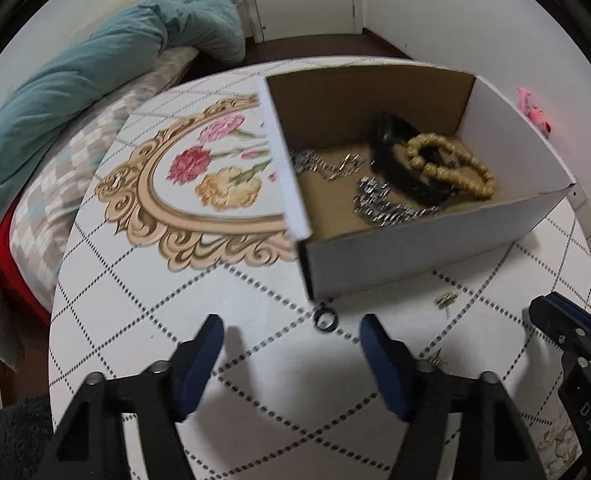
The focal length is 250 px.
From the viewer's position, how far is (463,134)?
172 mm

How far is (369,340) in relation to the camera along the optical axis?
97 mm

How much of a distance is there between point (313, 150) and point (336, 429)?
0.610ft

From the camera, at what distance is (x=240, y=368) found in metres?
0.12

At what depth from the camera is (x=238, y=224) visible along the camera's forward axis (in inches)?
6.27

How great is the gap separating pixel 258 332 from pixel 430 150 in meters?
0.16

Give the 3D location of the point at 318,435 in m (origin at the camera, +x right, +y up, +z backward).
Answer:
(0.013, -0.100, -0.095)

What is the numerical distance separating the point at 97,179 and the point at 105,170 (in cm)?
1.5

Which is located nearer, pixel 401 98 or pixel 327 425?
pixel 327 425

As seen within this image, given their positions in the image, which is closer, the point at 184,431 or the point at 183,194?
the point at 184,431

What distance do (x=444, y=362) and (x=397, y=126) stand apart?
0.16 m

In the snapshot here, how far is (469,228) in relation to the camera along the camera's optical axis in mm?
84

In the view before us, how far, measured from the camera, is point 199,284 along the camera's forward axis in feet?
0.47

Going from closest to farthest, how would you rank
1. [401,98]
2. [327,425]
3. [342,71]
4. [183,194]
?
[327,425], [342,71], [401,98], [183,194]

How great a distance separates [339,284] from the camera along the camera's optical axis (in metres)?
0.11

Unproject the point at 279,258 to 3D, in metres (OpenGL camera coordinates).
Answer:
(-0.010, -0.011, -0.145)

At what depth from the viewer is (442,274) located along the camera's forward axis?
128 mm

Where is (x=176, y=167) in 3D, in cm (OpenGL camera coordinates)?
(-10.8, 6.7, -19.8)

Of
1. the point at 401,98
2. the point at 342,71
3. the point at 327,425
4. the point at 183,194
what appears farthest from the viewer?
the point at 183,194

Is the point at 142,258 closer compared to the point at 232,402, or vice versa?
the point at 232,402

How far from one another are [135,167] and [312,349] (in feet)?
0.79

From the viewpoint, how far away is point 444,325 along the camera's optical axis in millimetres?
114

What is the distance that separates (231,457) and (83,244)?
0.22 meters
